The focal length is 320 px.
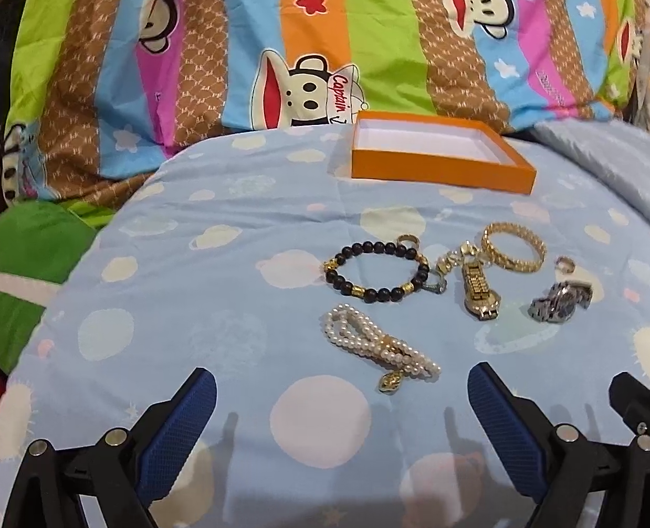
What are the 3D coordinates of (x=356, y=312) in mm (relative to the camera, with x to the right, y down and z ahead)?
(17, 26, 175)

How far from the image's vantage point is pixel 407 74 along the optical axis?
0.536 metres

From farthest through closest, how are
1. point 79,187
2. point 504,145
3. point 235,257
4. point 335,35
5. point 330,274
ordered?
point 335,35 → point 79,187 → point 504,145 → point 235,257 → point 330,274

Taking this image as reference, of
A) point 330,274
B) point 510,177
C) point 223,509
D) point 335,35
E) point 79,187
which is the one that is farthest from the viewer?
point 335,35

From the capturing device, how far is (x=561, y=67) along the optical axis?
550 millimetres

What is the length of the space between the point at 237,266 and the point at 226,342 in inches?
2.68

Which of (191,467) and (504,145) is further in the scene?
(504,145)

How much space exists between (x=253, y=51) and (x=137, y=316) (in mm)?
532

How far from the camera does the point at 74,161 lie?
1.416 ft

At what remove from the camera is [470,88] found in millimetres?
538

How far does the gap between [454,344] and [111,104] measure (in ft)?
2.103

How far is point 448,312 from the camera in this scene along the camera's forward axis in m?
0.186

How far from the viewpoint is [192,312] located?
0.637ft

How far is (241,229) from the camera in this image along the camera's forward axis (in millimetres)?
266

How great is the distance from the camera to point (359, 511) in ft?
0.340

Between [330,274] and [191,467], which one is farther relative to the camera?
[330,274]

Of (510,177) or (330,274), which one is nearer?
(330,274)

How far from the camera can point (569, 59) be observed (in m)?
0.541

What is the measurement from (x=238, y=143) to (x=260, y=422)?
410mm

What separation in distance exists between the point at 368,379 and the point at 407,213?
6.24 inches

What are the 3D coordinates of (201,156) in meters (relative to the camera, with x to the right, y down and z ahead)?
(-0.173, -0.151, 0.414)

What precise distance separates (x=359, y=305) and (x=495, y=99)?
0.568 m

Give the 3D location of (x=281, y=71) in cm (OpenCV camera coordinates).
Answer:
(-8.1, -34.3, 50.1)
